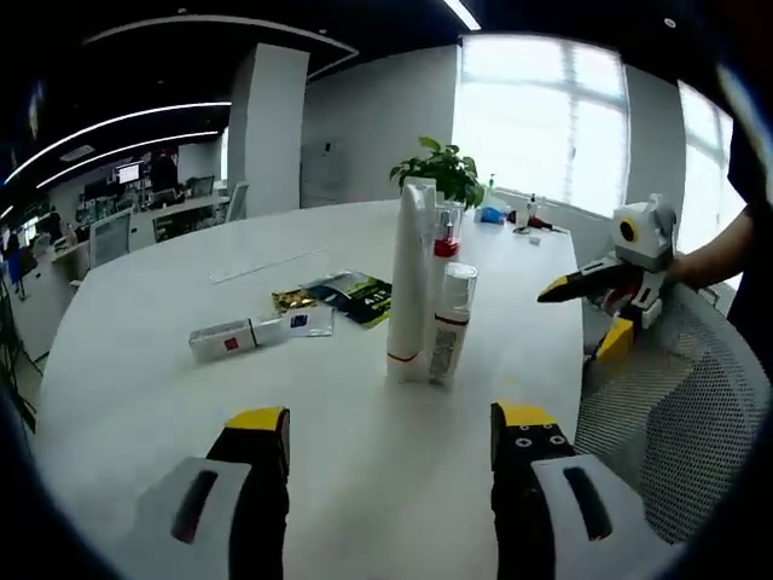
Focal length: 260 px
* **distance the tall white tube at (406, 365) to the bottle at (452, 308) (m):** 0.074
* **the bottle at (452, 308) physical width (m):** 0.028
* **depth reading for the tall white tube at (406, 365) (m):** 0.232
